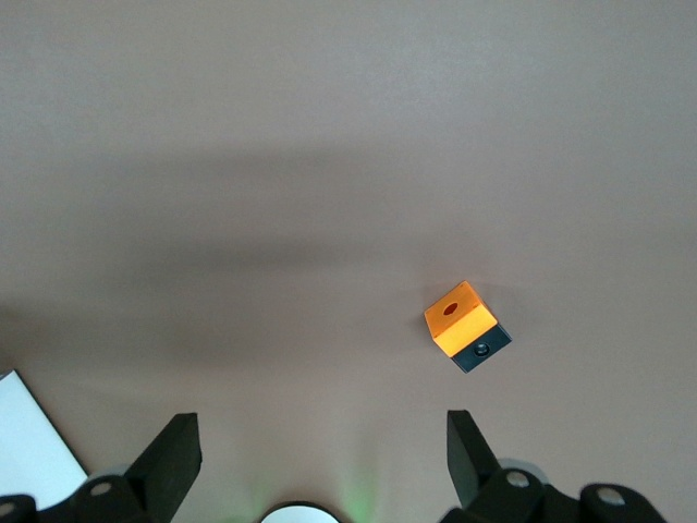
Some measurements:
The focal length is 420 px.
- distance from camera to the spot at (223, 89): 18.8 inches
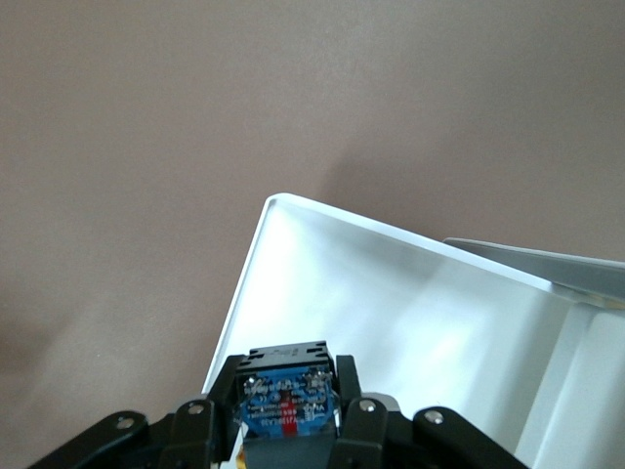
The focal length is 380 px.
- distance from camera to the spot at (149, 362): 11.5 inches
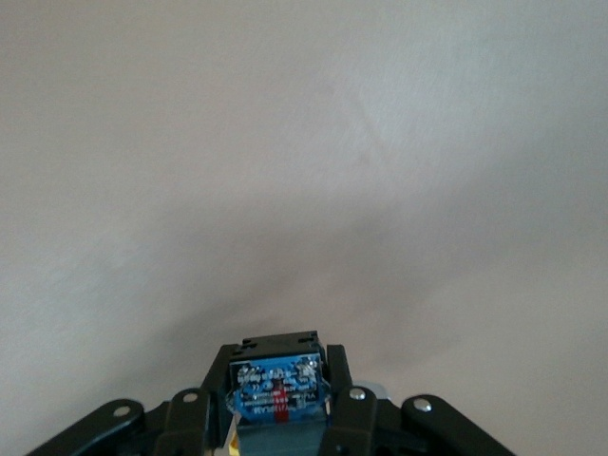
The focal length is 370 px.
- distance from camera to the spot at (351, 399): 4.5 inches
